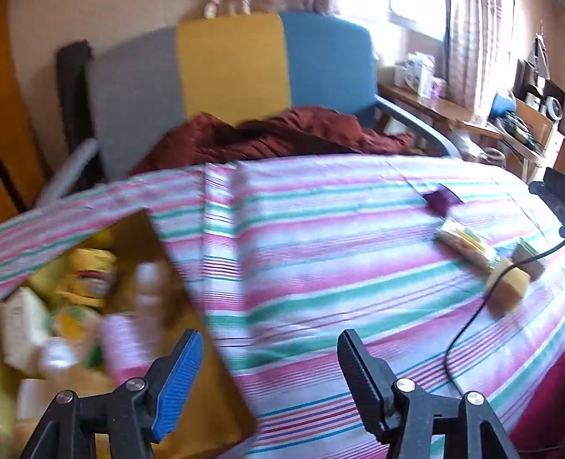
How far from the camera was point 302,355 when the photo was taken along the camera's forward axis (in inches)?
8.14

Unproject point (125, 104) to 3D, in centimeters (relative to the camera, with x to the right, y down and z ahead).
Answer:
(-55.6, -48.1, 74.1)

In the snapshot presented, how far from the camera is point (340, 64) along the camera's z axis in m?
0.836

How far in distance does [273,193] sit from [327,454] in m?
0.337

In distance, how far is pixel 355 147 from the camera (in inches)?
23.05

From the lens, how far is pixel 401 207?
14.83 inches

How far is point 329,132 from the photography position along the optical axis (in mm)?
569

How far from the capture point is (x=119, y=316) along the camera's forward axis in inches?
7.75

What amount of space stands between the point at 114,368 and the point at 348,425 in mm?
198

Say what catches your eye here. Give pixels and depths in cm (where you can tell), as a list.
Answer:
- white box [19, 328]
- pink roller [122, 345]: 17.3 cm
- gold tin [208, 408]: 17.2 cm
- yellow cloth [92, 275]: 22.3 cm

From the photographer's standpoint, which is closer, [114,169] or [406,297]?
[406,297]

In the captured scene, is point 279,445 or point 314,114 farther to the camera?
point 314,114

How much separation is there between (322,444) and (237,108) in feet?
3.098

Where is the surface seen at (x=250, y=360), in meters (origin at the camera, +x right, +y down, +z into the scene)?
(-0.028, 0.116, 0.209)

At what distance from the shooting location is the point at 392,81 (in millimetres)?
1187

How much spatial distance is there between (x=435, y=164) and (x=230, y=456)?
0.624 metres

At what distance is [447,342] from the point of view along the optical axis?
21.1 cm
